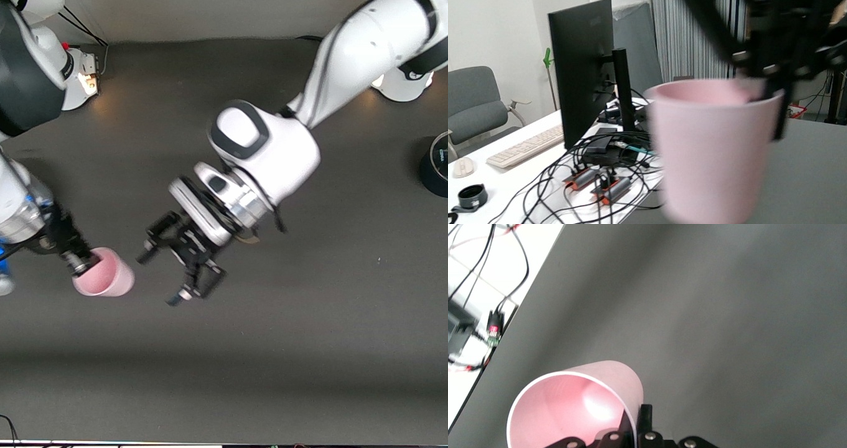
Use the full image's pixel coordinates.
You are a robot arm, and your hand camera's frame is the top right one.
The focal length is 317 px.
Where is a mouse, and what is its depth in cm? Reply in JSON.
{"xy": [463, 168], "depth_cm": 104.3}
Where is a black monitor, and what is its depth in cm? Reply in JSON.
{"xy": [581, 67], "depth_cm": 80.0}
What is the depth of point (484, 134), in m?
2.164
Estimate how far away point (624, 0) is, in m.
2.273
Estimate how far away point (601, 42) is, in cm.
95.3
